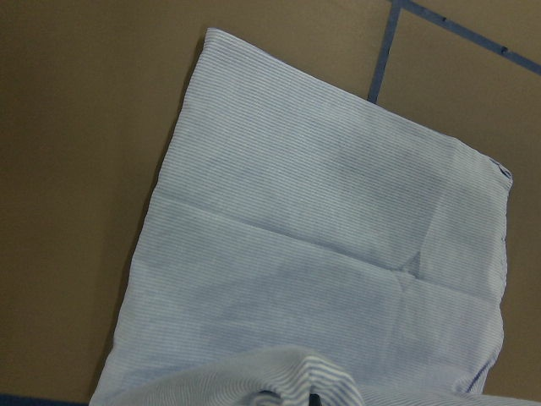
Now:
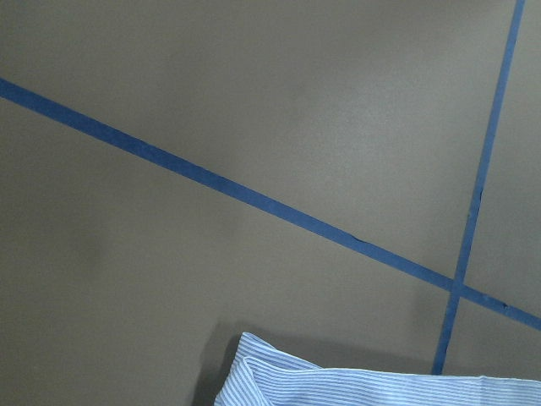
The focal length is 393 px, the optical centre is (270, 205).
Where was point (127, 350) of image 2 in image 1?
[109, 26]
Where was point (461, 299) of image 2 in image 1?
[402, 10]
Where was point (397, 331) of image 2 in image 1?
[341, 31]
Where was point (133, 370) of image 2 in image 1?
[116, 42]
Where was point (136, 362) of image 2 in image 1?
[118, 36]
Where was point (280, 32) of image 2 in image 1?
out of view
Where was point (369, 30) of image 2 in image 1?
out of view
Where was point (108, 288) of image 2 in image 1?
out of view
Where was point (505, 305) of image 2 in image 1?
[443, 18]
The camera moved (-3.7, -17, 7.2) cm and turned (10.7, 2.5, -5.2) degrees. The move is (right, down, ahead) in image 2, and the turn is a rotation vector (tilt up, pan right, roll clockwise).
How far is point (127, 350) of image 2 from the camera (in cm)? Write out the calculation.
In image 1: (109, 26)
Lens distortion: small
Without the rotation = (109, 26) rotated by (-10.7, -2.5, 5.2) degrees = (113, 93)
Shift in y = 93 - 350 = -257 px
Pixels from centre = 93 - 205 = -112 px
Depth = (focal length × move down - pixels from centre × move ahead) / shift = (393 × (-17) - (-112) × 7.2) / (-257) = (-6681 - (-806.4)) / (-257) = -5874.6 / (-257) = 22.9 cm
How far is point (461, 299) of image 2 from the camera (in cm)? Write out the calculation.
In image 1: (402, 10)
Lens distortion: small
Without the rotation = (402, 10) rotated by (-10.7, -2.5, 5.2) degrees = (388, 107)
Shift in y = 107 - 299 = -192 px
Pixels from centre = 107 - 205 = -98 px
Depth = (focal length × move down - pixels from centre × move ahead) / shift = (393 × (-17) - (-98) × 7.2) / (-192) = (-6681 - (-705.6)) / (-192) = -5975.4 / (-192) = 31.1 cm
